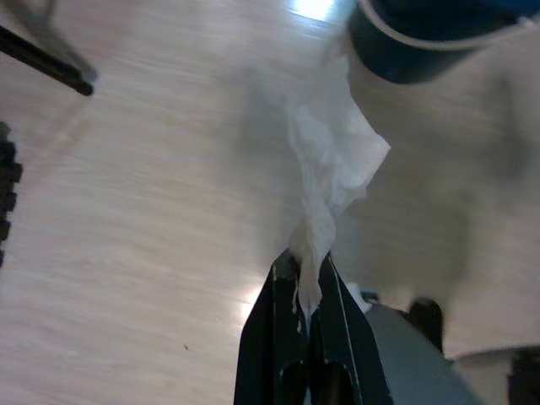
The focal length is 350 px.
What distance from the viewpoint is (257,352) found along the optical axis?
2.70 inches

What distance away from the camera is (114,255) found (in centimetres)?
58.4

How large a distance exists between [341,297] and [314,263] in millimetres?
10

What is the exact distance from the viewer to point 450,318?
0.619 meters

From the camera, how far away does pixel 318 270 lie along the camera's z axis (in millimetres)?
81

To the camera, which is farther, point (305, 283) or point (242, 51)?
point (242, 51)

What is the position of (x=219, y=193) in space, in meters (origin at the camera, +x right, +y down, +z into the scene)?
(-0.087, -0.013, 0.597)

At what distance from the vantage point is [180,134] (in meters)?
0.591

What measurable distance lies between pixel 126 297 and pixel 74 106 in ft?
1.113

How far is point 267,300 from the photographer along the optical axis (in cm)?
7.9

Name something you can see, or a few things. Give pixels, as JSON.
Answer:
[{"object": "bucket", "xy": [430, 38]}, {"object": "crumpled white tissue", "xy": [333, 164]}]

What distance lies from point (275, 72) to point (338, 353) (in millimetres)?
590

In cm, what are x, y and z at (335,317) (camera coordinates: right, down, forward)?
(1.4, 2.5, 7.3)

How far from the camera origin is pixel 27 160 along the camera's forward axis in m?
0.590

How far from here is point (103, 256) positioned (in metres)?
0.585

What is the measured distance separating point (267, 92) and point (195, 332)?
42.9 cm

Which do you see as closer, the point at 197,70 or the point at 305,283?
the point at 305,283
